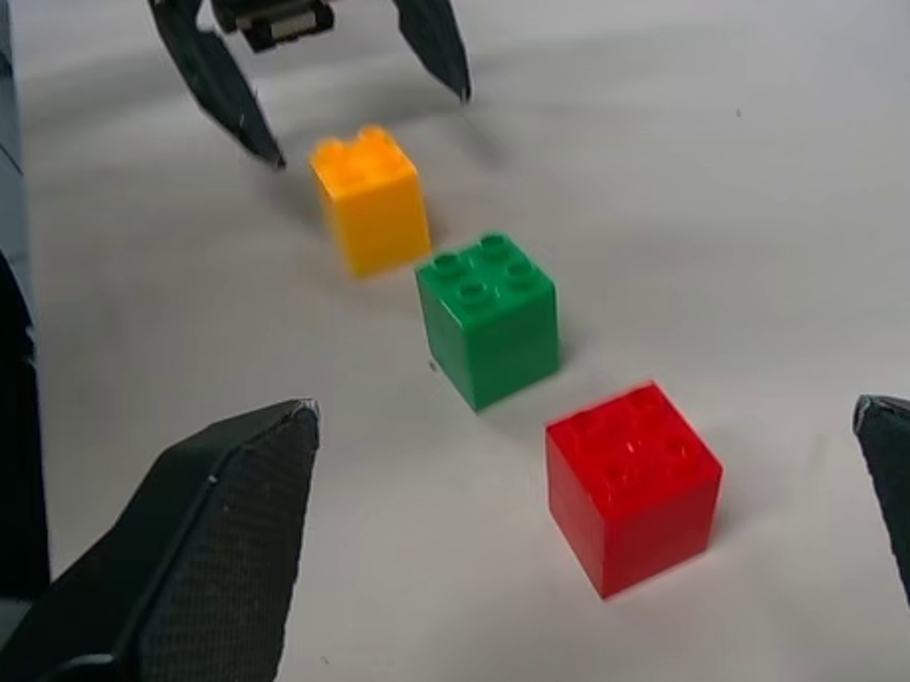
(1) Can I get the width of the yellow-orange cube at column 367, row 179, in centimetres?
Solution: roughly 3.4 cm
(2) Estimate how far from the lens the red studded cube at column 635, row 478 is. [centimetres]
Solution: roughly 17.8 cm
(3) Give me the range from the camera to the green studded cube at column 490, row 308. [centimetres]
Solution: roughly 22.2 cm
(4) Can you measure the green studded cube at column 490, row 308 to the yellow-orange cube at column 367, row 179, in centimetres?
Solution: roughly 8.1 cm
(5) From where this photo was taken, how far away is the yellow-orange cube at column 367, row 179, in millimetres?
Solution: roughly 271 mm
